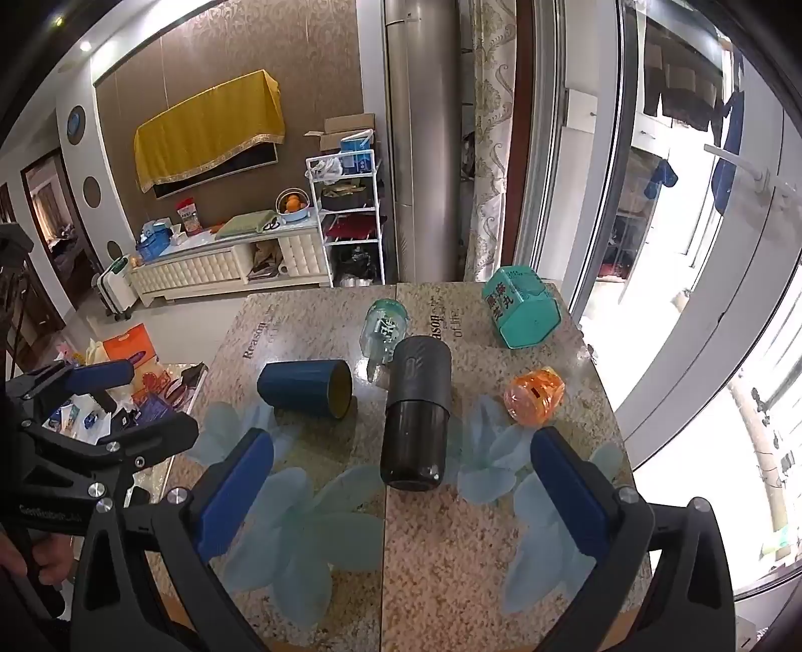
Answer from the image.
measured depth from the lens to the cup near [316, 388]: 13.7 inches
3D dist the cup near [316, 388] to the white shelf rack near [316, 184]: 52.1 inches
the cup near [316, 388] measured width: 2.6 inches
